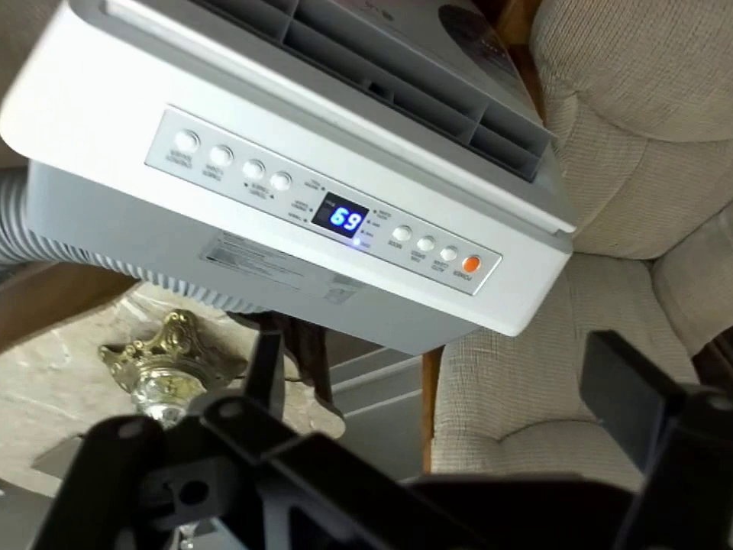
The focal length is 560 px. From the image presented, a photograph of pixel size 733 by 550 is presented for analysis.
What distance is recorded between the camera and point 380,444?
1.69 m

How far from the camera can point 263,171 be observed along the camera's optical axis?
41.7cm

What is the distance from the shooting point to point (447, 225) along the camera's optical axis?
48.8 cm

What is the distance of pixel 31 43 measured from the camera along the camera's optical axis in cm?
111.1

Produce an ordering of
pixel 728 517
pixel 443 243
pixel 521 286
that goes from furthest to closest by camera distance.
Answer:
1. pixel 521 286
2. pixel 443 243
3. pixel 728 517

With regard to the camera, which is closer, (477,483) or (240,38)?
(477,483)

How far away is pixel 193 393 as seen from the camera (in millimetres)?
878

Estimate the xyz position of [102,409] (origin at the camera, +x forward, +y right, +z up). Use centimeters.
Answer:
(99.3, -48.2, -24.5)

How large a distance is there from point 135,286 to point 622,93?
75.8 centimetres

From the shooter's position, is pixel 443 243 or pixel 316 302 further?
pixel 316 302

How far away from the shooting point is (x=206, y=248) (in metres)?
0.49

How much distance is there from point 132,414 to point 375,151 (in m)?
0.79

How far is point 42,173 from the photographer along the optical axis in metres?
0.42

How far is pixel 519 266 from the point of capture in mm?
529

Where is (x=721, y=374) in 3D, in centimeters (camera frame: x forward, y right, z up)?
(113.3, 68.7, -19.4)

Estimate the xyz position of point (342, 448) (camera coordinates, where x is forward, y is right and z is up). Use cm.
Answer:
(9.5, -0.4, -2.9)

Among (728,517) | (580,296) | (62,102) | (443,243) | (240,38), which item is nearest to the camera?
(728,517)

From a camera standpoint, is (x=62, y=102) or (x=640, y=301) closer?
(x=62, y=102)

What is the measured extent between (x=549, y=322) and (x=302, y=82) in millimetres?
731

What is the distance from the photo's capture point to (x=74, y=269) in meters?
0.93

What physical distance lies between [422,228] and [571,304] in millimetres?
640

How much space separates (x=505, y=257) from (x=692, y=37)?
1.509 feet

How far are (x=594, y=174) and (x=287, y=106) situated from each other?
659 millimetres
